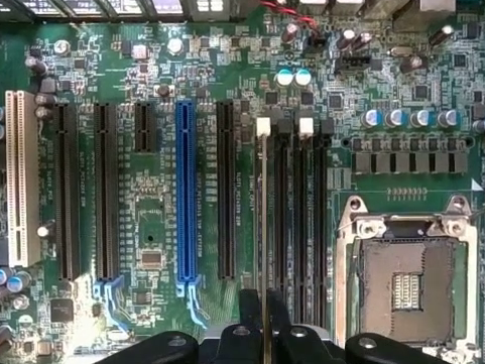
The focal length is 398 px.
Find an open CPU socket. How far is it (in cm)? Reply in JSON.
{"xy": [405, 287], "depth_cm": 20.9}
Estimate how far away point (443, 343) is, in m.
0.209
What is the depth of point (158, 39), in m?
0.205
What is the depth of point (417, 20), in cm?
19.2
